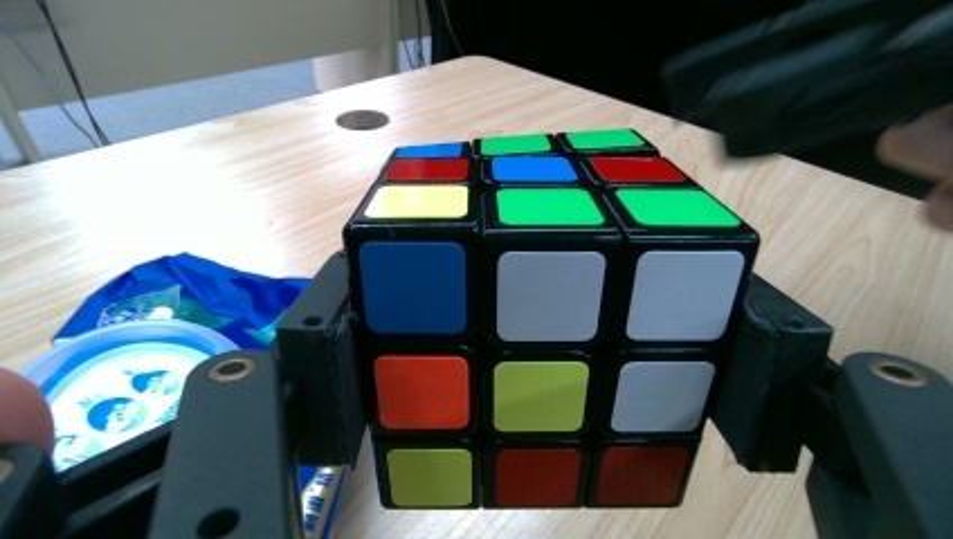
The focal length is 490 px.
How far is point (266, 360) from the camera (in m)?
0.07
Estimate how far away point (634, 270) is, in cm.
7.3
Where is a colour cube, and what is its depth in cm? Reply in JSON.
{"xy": [551, 261], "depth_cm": 7.3}
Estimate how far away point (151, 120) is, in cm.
167.5
